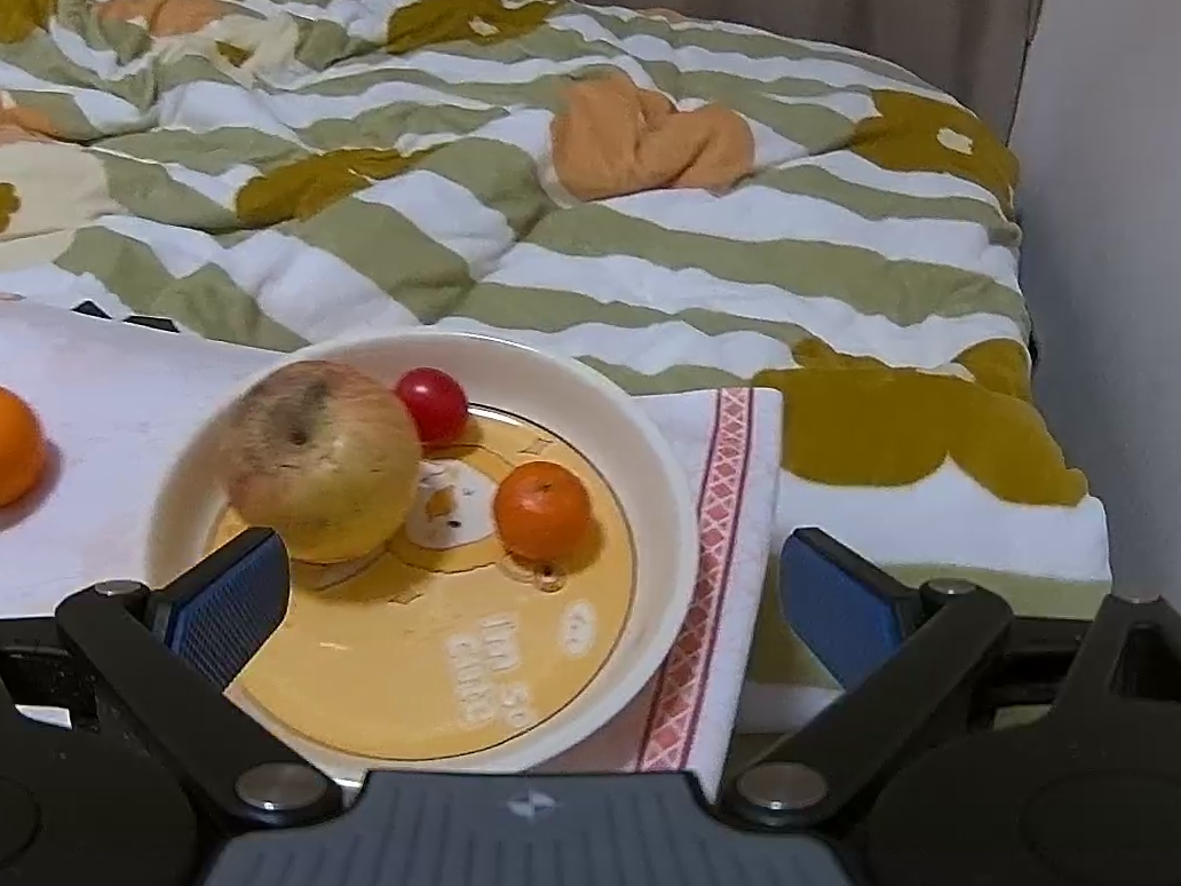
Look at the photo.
Which direction, right or left, would the small mandarin at (543, 509) need to go to end up on the other side of the blotchy apple at (322, 464) as seen by the camera? left
Supposing the image were spun a quarter turn four times, would the small mandarin at (543, 509) lie to the right or left of the blotchy apple at (322, 464)? right
